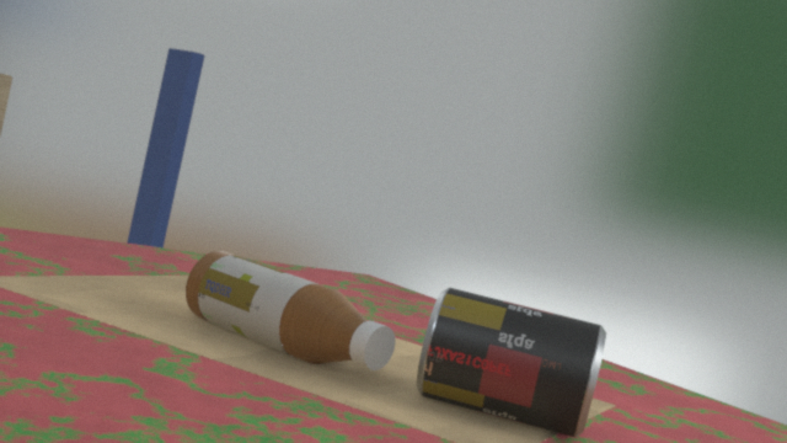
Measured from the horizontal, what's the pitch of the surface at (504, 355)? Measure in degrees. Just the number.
77
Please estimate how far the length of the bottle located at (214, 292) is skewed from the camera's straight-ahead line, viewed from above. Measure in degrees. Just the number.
51
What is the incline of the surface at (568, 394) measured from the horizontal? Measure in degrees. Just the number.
82
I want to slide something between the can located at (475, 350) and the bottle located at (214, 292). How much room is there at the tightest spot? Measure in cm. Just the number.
2
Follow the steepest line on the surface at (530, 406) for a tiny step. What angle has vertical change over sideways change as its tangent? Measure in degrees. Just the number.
57
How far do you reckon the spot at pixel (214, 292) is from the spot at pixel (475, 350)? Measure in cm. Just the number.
21
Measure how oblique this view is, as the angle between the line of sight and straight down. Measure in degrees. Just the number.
87
